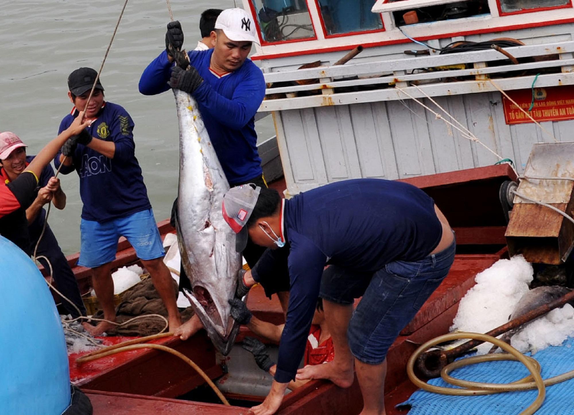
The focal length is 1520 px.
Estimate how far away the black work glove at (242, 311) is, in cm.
887.5
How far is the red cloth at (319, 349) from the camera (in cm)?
941.4
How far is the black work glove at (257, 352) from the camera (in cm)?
846.9
